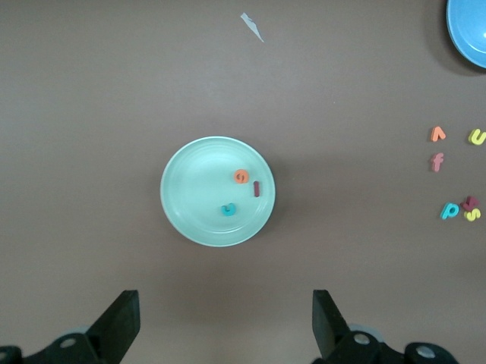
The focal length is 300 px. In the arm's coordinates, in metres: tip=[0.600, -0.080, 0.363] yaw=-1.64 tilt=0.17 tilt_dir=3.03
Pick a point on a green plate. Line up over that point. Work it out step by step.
Green plate: at (200, 187)
Where the gripper would land: (240, 168)
Error right in the image ≈ -0.074 m
Error up in the image ≈ -0.034 m
Image right, in the arm's axes = (cos(yaw), sin(yaw)) = (cos(-1.64), sin(-1.64)) = (-0.069, -0.998)
Image up, in the arm's axes = (-sin(yaw), cos(yaw)) = (0.998, -0.069)
Move = error right · image right + error up · image up = -0.074 · (-0.069, -0.998) + (-0.034) · (0.998, -0.069) = (-0.029, 0.076) m
Goal = tip + move = (0.600, -0.080) + (-0.029, 0.076) = (0.571, -0.004) m
Distance to move = √((-0.029)² + 0.076²) = 0.081 m
Already lined up (within 0.02 m)? 0.081 ≥ 0.02, so no
